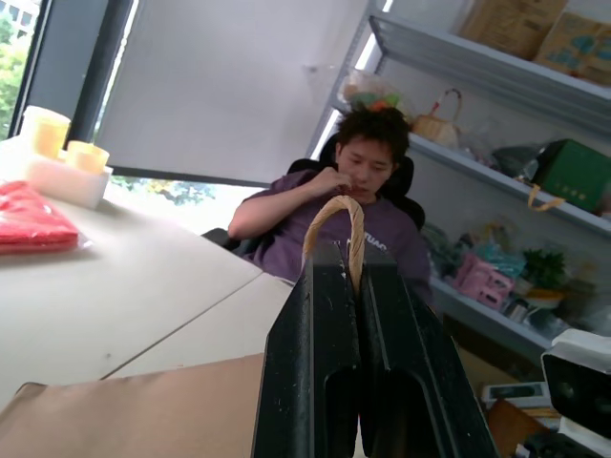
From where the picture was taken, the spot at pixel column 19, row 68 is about ninety centimetres away.
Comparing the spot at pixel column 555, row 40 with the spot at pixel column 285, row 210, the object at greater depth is the spot at pixel column 555, row 40.
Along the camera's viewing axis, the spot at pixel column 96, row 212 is sixty centimetres out.
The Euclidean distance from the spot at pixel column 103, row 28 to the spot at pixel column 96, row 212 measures fifty-two centimetres.
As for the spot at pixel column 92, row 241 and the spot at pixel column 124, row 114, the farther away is the spot at pixel column 124, row 114.
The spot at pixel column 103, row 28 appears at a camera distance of eighty-five centimetres.
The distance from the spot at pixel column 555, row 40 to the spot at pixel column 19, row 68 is one hundred sixty-six centimetres.
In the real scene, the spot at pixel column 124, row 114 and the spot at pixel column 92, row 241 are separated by fifty-seven centimetres, point to point.
